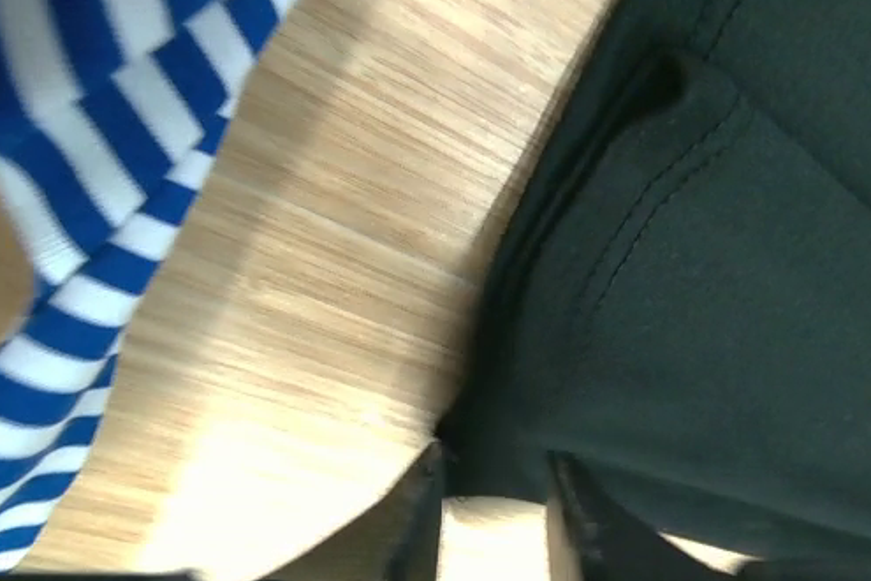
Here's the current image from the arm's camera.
Determine whether a 1 inch forward translation of the gripper leaves the fingertips short of the point level with the black cloth at x=780, y=296. Write 1 for yes and 0 for no.
=> 1
Should the black cloth at x=780, y=296 go left or right if it is to be horizontally centred in this photo?
=> left
which way from the gripper is the striped cloth at x=102, y=62 in the image, left or right?
=> left
Against the striped cloth at x=102, y=62, is the black cloth at x=780, y=296 farther from or nearer to the camera? Reply farther or closer.
=> farther
